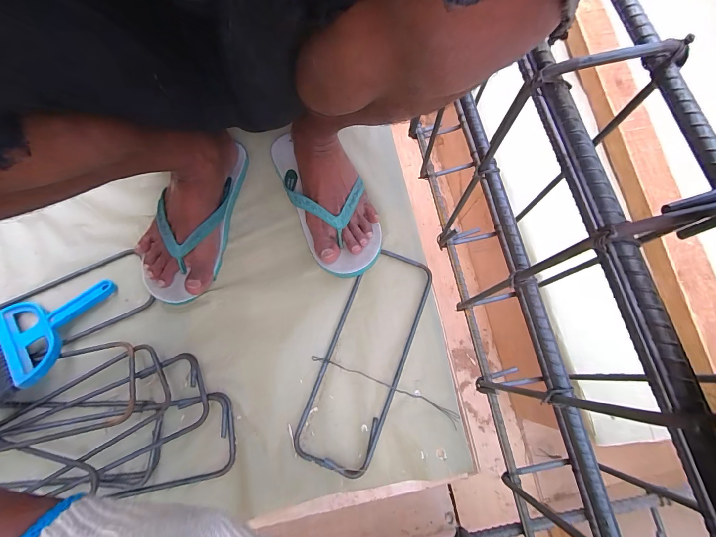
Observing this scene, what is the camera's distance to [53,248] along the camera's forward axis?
502 millimetres

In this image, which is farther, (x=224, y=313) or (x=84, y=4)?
(x=224, y=313)

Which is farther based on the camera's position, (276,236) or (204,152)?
(276,236)

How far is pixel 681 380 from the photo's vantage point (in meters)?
0.157

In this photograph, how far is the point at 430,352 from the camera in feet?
1.537

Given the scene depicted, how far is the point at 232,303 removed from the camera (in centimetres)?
47.8

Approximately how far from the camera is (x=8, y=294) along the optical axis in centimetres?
48.1

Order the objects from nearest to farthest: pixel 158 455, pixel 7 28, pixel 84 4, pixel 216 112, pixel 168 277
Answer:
pixel 7 28 < pixel 84 4 < pixel 216 112 < pixel 158 455 < pixel 168 277

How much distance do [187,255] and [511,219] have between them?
0.409 m

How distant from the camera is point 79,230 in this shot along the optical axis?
517mm

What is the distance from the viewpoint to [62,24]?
0.212m

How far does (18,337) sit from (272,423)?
0.349 metres

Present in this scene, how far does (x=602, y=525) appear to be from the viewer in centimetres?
22.7

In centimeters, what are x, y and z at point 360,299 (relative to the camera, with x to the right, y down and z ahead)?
(0.4, 4.5, 48.9)

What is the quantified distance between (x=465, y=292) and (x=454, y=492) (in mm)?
410

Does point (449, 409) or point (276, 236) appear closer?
point (449, 409)

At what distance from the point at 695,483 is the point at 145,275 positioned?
603 mm

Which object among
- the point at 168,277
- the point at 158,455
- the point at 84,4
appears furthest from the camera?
the point at 168,277

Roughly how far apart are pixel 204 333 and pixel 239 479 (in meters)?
0.189

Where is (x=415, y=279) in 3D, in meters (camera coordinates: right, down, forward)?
(0.083, 0.016, 0.496)

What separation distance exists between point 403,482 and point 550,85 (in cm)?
43.1

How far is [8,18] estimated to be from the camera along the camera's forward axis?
183mm

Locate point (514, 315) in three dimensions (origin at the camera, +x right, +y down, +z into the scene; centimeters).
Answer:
(27.8, 8.3, 60.3)
